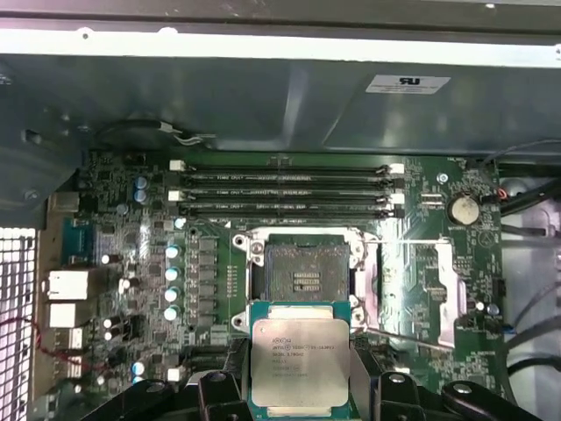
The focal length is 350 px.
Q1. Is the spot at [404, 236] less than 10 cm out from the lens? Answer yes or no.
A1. No

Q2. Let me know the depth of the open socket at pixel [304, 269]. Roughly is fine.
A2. Approximately 24 cm.

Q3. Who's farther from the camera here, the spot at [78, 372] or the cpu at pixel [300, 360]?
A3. The spot at [78, 372] is further.

